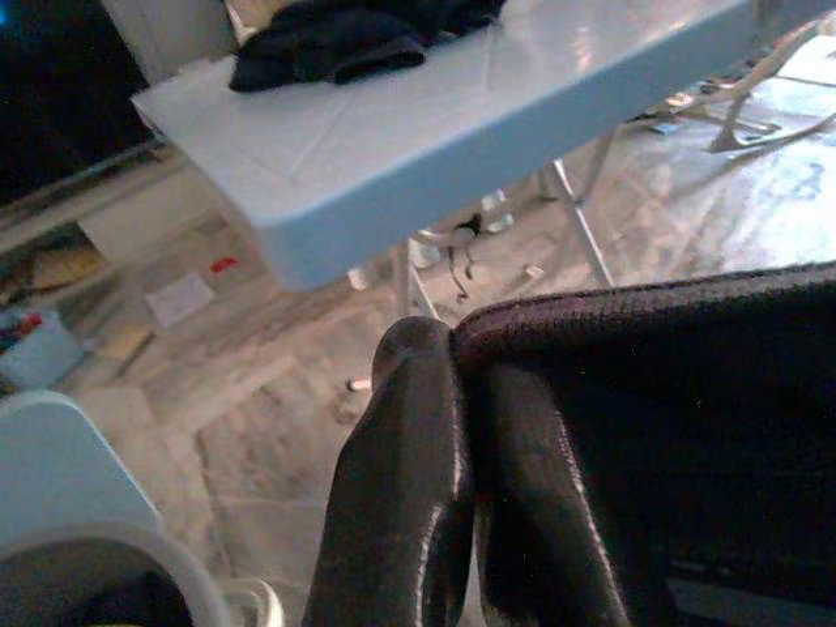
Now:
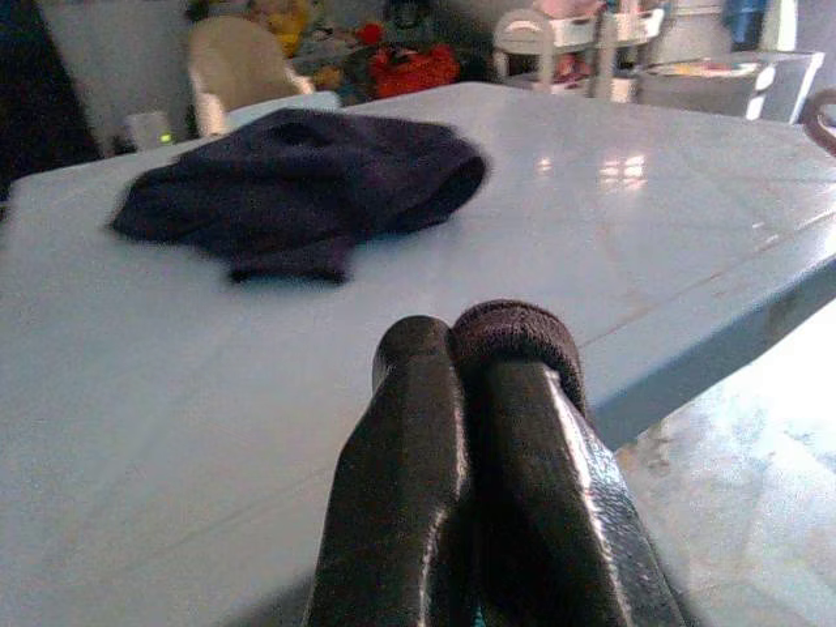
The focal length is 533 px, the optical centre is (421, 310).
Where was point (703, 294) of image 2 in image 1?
[703, 4]
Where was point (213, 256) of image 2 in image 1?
[315, 81]
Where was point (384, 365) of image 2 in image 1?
on the gripper
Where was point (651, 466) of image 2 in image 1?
hidden
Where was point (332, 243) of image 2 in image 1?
[406, 45]
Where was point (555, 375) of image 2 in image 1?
on the gripper
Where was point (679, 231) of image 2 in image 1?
out of view
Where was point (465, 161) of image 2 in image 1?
out of view
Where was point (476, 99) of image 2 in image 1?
out of view
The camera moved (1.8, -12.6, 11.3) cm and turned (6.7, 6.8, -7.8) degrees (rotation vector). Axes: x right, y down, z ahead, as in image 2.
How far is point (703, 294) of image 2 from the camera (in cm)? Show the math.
Same point in image 1: (703, 4)
Lens distortion: small
With the camera's turn undone = (703, 4) rotated by (-6.7, -6.8, 7.8) degrees = (645, 128)
Disparity in y = 128 − 294 = -166 px
Pixels from centre = 128 − 310 = -182 px
Depth = (focal length × move down − pixels from centre × move ahead) / disparity = (533 × (-12.6) − (-182) × 11.3) / (-166) = (-6715.8 − (-2056.6)) / (-166) = -4659.2 / (-166) = 28.1 cm
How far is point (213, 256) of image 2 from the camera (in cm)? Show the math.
Same point in image 1: (315, 81)
Lens distortion: small
With the camera's turn undone = (315, 81) rotated by (-6.7, -6.8, 7.8) degrees = (282, 130)
Disparity in y = 130 − 256 = -126 px
Pixels from centre = 130 − 310 = -180 px
Depth = (focal length × move down − pixels from centre × move ahead) / disparity = (533 × (-12.6) − (-180) × 11.3) / (-126) = (-6715.8 − (-2034)) / (-126) = -4681.8 / (-126) = 37.2 cm
